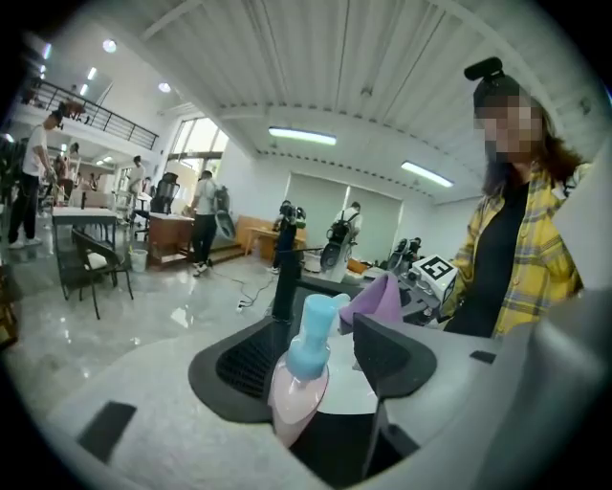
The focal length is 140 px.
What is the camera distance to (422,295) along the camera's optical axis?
0.224 m

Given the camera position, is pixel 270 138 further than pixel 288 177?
No

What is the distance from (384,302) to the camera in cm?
18.9

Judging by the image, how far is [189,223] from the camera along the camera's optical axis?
1821 millimetres

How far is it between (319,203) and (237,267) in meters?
2.741

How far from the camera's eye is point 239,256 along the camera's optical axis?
3.105 meters

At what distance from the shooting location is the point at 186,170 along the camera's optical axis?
3.234 metres

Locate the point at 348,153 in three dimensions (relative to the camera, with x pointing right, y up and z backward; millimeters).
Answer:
(811, 2096, -2908)

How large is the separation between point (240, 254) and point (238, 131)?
2.827 metres

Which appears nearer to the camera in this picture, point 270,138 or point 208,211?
point 208,211

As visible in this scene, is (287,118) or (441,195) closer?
(287,118)

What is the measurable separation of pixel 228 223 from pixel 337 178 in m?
3.069

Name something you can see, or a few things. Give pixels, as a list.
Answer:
- soap dispenser [296, 392]

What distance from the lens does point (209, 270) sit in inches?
79.25

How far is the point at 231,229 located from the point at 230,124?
7.349 ft

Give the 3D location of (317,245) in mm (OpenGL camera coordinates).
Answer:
(153, 15, -4169)

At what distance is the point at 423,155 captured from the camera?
2.044 metres

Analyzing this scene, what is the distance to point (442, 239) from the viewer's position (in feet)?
10.502
